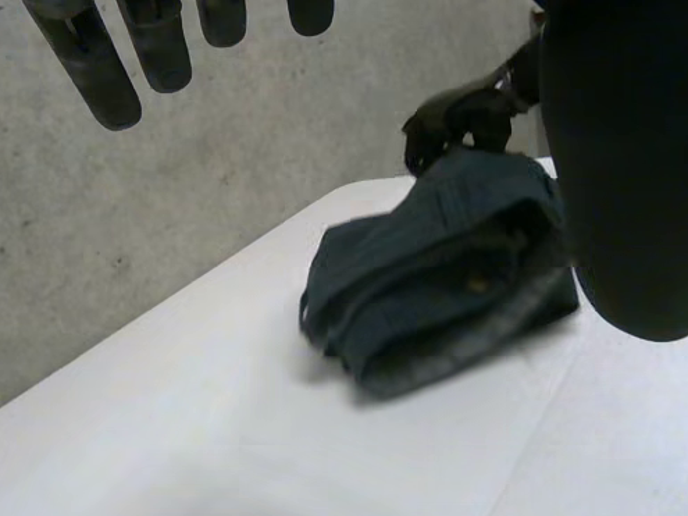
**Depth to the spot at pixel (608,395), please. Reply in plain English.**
In this image, the depth of the spot at pixel (608,395) is roughly 32.4 centimetres.

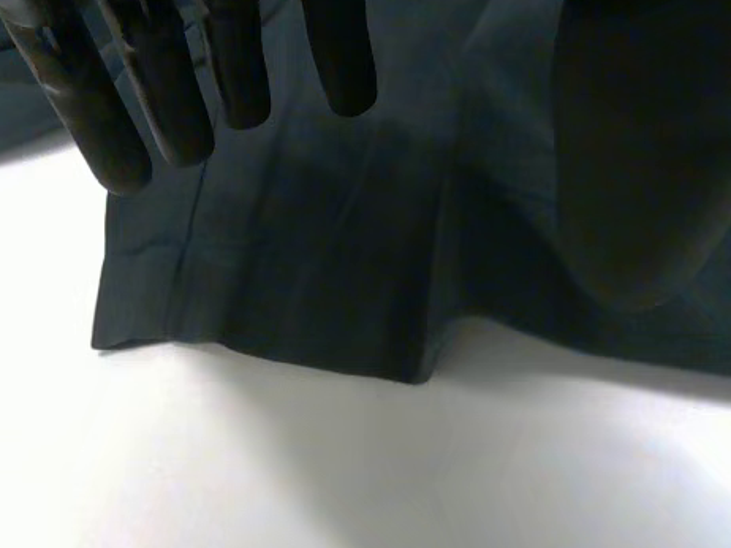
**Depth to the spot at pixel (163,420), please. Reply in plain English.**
In this image, the depth of the spot at pixel (163,420) is roughly 19.6 centimetres.

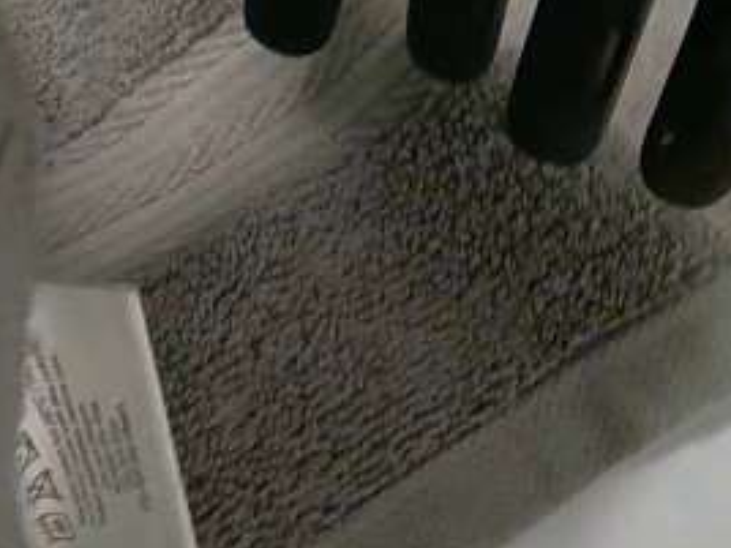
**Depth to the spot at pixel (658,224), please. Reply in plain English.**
In this image, the depth of the spot at pixel (658,224) is roughly 20.6 centimetres.

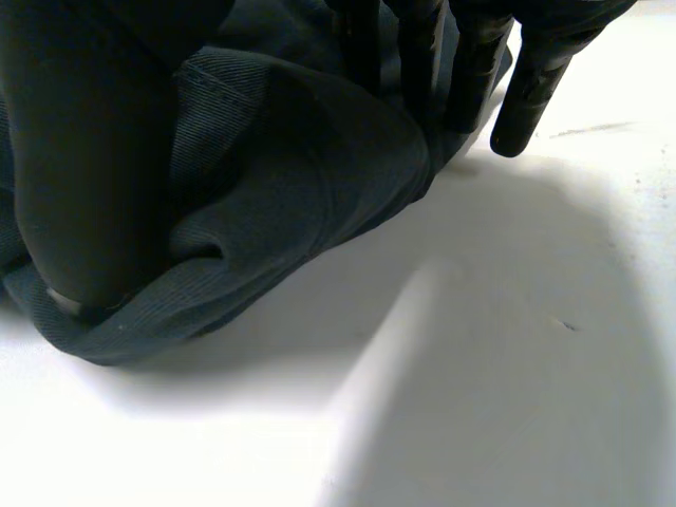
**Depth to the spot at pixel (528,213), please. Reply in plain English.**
In this image, the depth of the spot at pixel (528,213) is roughly 13.7 centimetres.

